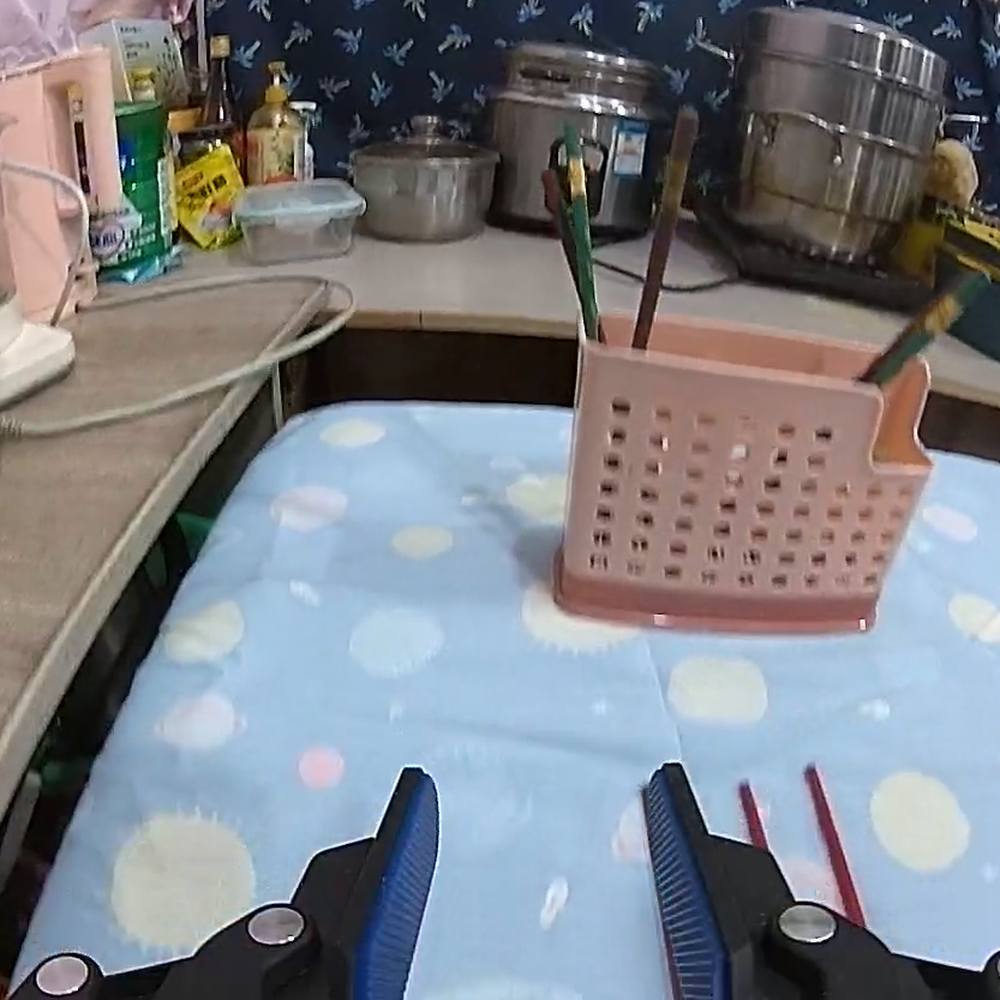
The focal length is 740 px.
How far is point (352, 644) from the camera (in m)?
0.358
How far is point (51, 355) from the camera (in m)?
0.417
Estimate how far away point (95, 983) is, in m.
0.062
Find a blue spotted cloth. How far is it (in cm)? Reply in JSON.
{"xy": [491, 726], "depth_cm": 32.7}
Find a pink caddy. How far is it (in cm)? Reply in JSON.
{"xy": [737, 510], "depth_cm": 34.3}
